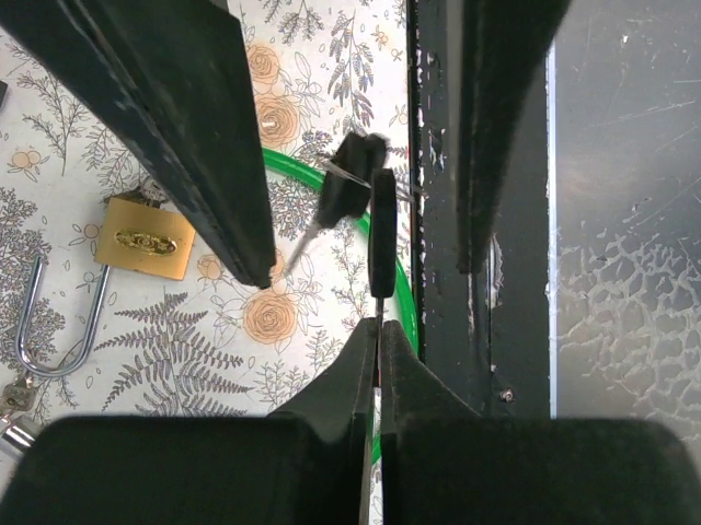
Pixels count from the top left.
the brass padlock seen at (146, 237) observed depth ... 326 millimetres
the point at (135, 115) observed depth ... 68 millimetres
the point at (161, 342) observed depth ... 347 millimetres
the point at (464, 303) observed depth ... 395 millimetres
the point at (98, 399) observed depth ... 340 millimetres
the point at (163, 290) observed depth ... 346 millimetres
